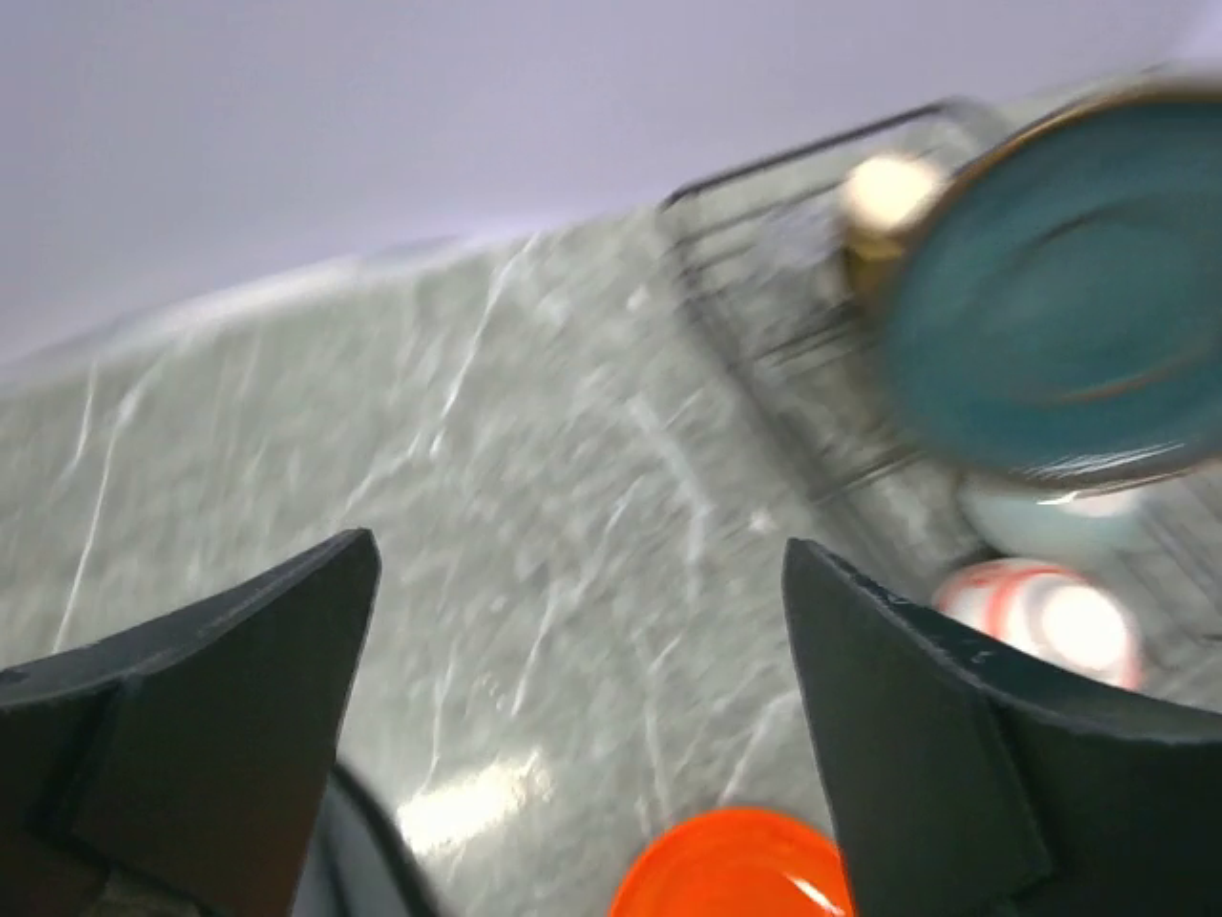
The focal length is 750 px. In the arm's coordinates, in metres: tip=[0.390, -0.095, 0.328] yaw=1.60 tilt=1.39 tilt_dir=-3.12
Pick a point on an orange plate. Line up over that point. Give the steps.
Orange plate: at (732, 860)
Going straight down, the gripper lands at: (578, 764)
Error right in the picture ~ 0.084 m
Error up in the picture ~ -0.048 m
Picture right, in the arm's axes = (cos(yaw), sin(yaw)) = (cos(1.60), sin(1.60)) = (-0.029, 1.000)
Picture up, in the arm's axes = (-sin(yaw), cos(yaw)) = (-1.000, -0.029)
Move = error right * picture right + error up * picture up = 0.084 * (-0.029, 1.000) + (-0.048) * (-1.000, -0.029) = (0.046, 0.085) m
Goal = tip + move = (0.390, -0.095) + (0.046, 0.085) = (0.436, -0.010) m
Length of the move = sqrt(0.046**2 + 0.085**2) = 0.097 m
Lined up already (within 0.02 m)? 0.097 >= 0.02, so no
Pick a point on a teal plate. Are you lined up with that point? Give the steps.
Teal plate: at (1054, 325)
Going straight down, the gripper lands at: (578, 764)
Error right in the picture ~ 0.147 m
Error up in the picture ~ 0.096 m
Picture right, in the arm's axes = (cos(yaw), sin(yaw)) = (cos(1.60), sin(1.60)) = (-0.029, 1.000)
Picture up, in the arm's axes = (-sin(yaw), cos(yaw)) = (-1.000, -0.029)
Move = error right * picture right + error up * picture up = 0.147 * (-0.029, 1.000) + 0.096 * (-1.000, -0.029) = (-0.100, 0.144) m
Goal = tip + move = (0.390, -0.095) + (-0.100, 0.144) = (0.290, 0.049) m
Length of the move = sqrt((-0.100)**2 + 0.144**2) = 0.175 m
Lined up (within 0.02 m)? 0.175 >= 0.02, so no
